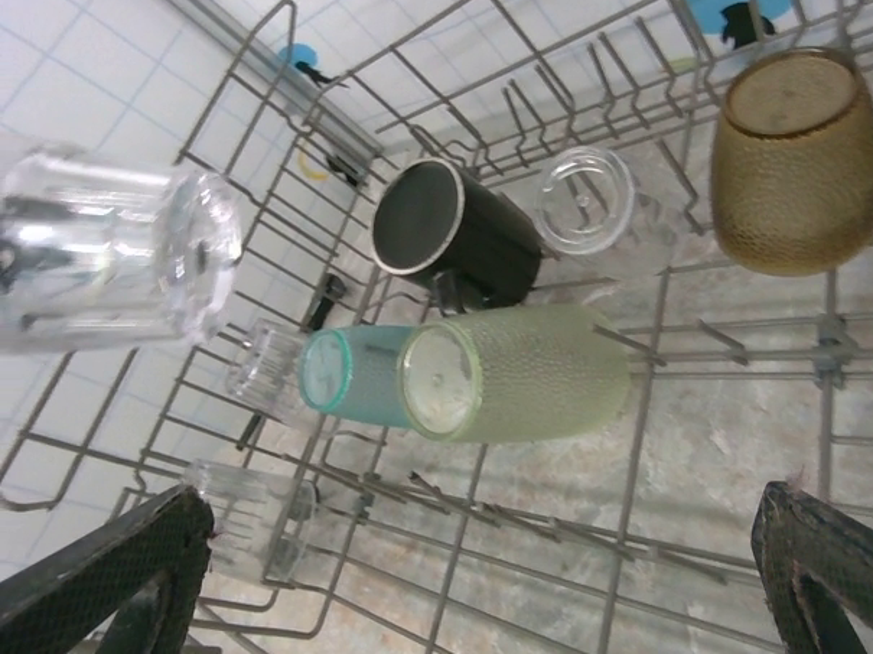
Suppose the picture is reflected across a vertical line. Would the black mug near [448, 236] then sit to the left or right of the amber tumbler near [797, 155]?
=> right
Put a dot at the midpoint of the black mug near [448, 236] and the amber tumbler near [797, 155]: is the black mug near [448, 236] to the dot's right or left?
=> left
